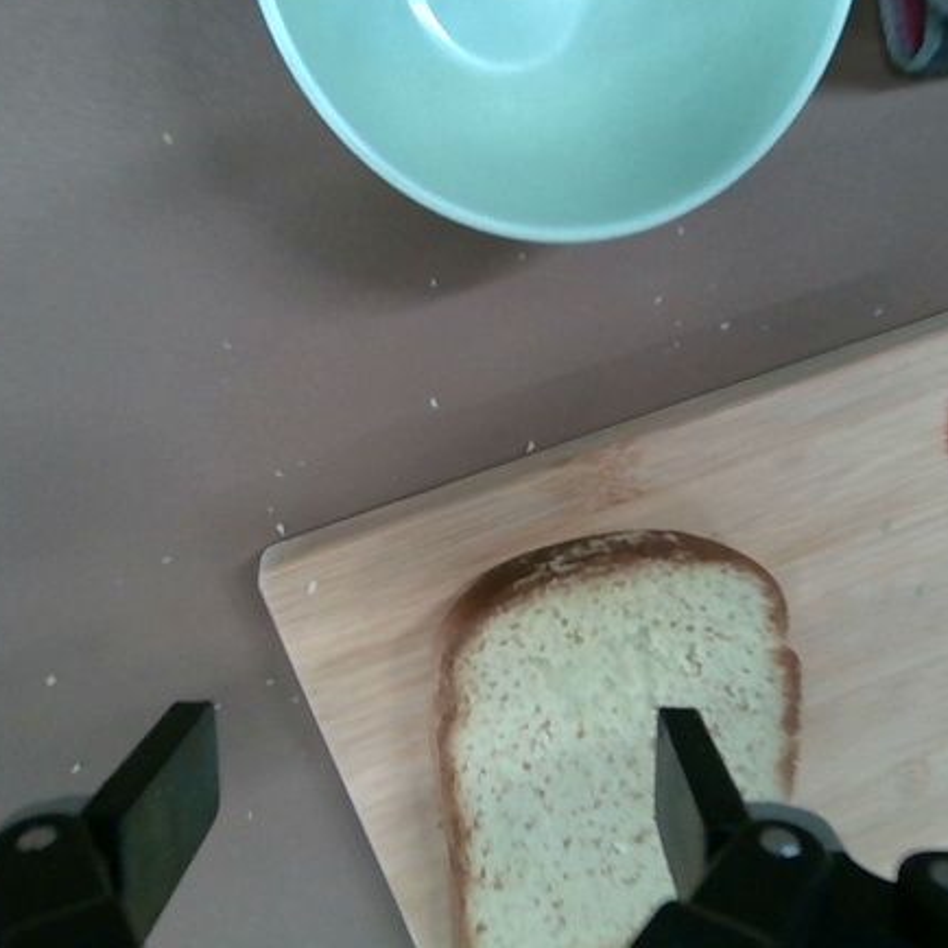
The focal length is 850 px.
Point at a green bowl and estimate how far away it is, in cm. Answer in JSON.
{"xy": [549, 55], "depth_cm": 20.0}
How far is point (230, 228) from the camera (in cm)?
20.8
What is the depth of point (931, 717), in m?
0.287
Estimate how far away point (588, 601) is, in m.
0.228
